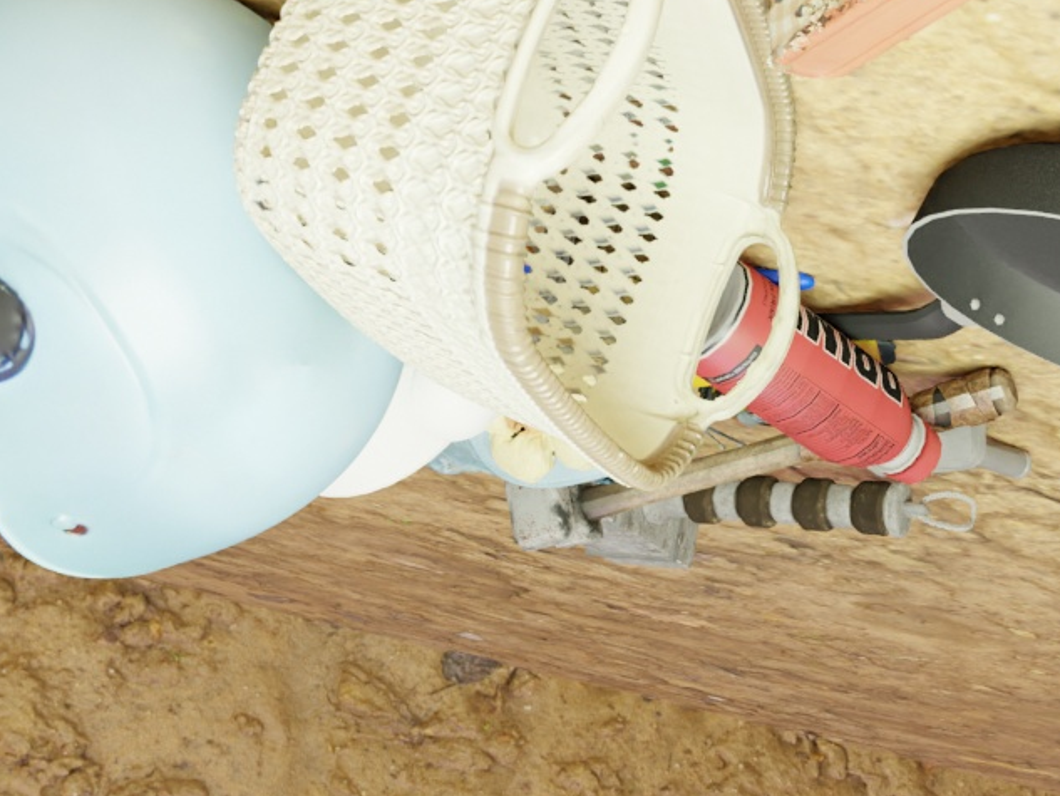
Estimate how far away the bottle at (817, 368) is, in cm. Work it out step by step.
Opposite edges: (714, 315), (931, 473)
Real size parallel to the image plane ~ 14.4 cm
Size in pixels = sqrt((931 - 714)**2 + (473 - 315)**2) = 268 px
Focal length ~ 1540 px
Distance from the camera = focal length * real size / size in pixels = 1540 * 14.4 / 268 = 82.7 cm
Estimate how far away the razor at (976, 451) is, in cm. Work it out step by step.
Opposite edges: (939, 455), (1031, 461)
Real size parallel to the image plane ~ 6.0 cm
Size in pixels = sqrt((1031 - 939)**2 + (461 - 455)**2) = 92 px
Distance from the camera = focal length * real size / size in pixels = 1540 * 6.0 / 92 = 100.4 cm
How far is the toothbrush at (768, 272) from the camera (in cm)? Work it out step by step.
Opposite edges: (525, 265), (815, 283)
Real size parallel to the image plane ~ 15.8 cm
Size in pixels = sqrt((815 - 525)**2 + (283 - 265)**2) = 291 px
Distance from the camera = focal length * real size / size in pixels = 1540 * 15.8 / 291 = 83.6 cm
